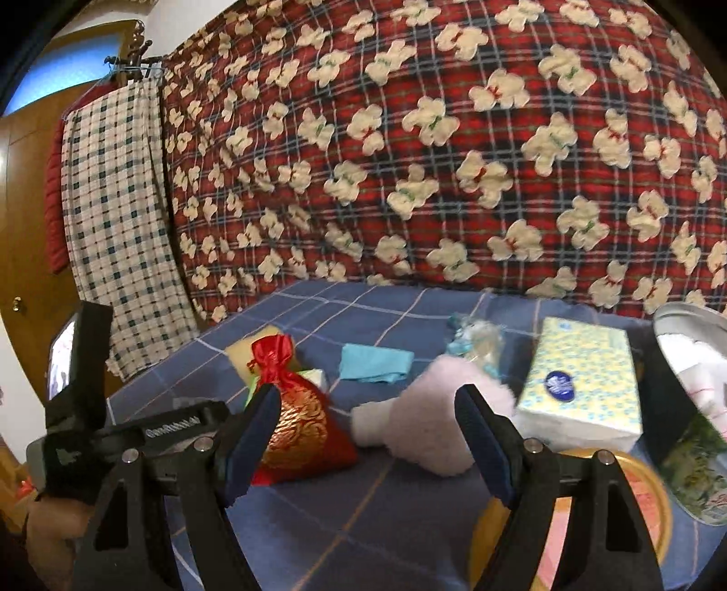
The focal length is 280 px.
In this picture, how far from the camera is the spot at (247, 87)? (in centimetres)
Looks like 38.8 centimetres.
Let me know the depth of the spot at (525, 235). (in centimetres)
Maybe 31.9 centimetres.
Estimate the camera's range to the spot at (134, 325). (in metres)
Depth: 0.685 metres.
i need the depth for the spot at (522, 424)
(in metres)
Roughly 0.151 metres.
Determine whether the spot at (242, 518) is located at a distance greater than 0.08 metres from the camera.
Yes
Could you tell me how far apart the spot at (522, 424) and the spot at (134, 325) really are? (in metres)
Approximately 1.019 metres.
